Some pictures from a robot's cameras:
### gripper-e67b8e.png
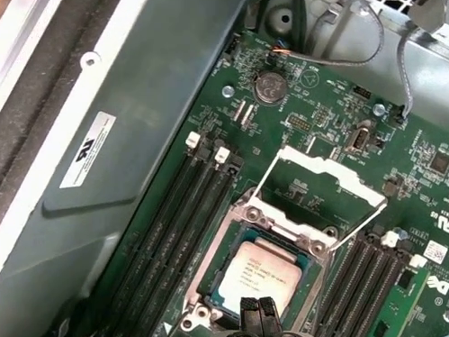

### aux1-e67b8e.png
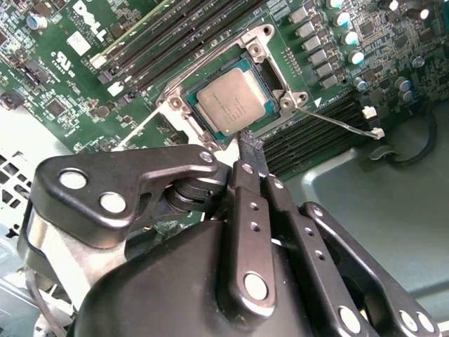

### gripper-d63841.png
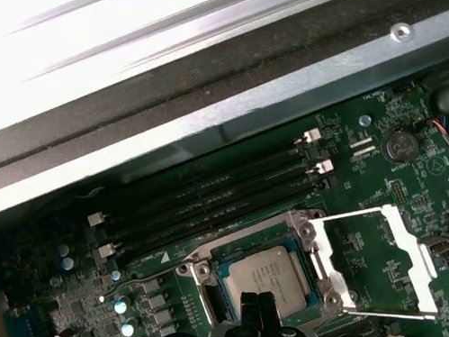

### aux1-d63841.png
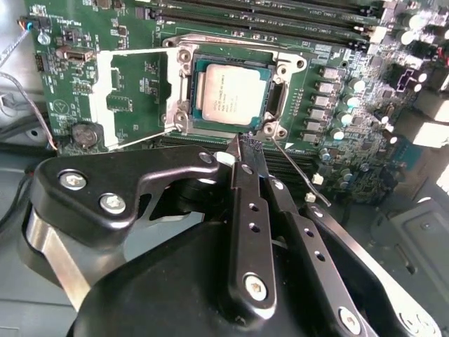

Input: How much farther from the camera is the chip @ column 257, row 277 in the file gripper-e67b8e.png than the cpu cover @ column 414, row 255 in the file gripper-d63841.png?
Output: 4.8 centimetres
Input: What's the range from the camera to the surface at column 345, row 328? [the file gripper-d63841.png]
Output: 22.6 centimetres
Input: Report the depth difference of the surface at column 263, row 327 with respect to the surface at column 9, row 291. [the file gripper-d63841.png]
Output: -11.7 centimetres
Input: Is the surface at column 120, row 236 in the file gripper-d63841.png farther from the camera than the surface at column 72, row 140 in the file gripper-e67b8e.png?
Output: yes
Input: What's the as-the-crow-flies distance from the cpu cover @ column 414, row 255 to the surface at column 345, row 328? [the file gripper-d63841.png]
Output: 8.0 centimetres
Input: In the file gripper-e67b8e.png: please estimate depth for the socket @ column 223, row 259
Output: 23.2 centimetres
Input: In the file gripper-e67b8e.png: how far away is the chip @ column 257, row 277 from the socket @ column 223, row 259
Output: 2.5 centimetres
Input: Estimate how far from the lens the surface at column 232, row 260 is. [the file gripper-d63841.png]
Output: 22.6 centimetres
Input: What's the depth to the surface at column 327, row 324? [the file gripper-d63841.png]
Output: 22.8 centimetres
